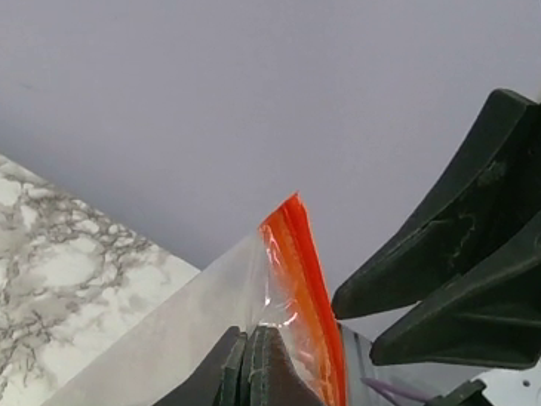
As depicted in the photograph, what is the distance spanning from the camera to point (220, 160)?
0.72 m

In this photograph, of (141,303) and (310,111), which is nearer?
(141,303)

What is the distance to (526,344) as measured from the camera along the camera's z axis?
0.806ft

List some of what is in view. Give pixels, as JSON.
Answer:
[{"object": "orange zip strip", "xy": [301, 292]}]

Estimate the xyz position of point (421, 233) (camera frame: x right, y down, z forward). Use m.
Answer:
(0.065, 0.013, 0.250)

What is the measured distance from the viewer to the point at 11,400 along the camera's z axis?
0.40 m

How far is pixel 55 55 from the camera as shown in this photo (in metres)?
0.69

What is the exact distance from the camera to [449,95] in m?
0.68

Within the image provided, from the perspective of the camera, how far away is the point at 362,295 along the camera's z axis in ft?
0.82

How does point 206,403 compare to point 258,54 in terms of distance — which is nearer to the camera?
point 206,403

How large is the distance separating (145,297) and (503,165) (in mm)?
435

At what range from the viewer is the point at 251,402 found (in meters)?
0.09

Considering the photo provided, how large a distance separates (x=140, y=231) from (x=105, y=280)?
0.557 feet

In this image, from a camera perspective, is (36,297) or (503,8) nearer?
(36,297)

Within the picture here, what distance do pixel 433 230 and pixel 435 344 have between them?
5.0 cm

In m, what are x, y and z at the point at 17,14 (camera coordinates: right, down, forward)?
(-0.284, -0.210, 0.677)

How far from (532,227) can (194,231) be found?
0.56 m

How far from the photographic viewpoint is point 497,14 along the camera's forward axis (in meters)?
0.65
